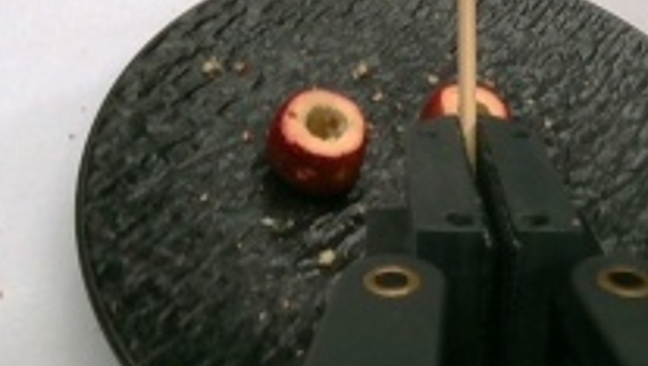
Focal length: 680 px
What's the spatial distance between the round black plate at (x=201, y=229) and the spot at pixel (x=26, y=64)? Round it. Answer: about 10 centimeters
Of the spot at pixel (x=86, y=120) and the round black plate at (x=201, y=229), is the latter farther from the camera? Answer: no
Does the spot at pixel (x=233, y=361) appear closer to the camera than the spot at pixel (x=349, y=217) in this picture? Answer: yes
Camera distance of the spot at pixel (x=577, y=358)? Round it. Answer: about 7 centimeters
How far back from the lens is the spot at pixel (x=26, y=64)? Round it. Answer: about 25 centimeters
So how far is the spot at pixel (x=349, y=217) from the spot at pixel (x=577, y=358)? Round it. Answer: about 13 centimeters
Okay, the spot at pixel (x=352, y=39) versus the spot at pixel (x=223, y=270): which one's closer to the camera? Answer: the spot at pixel (x=223, y=270)
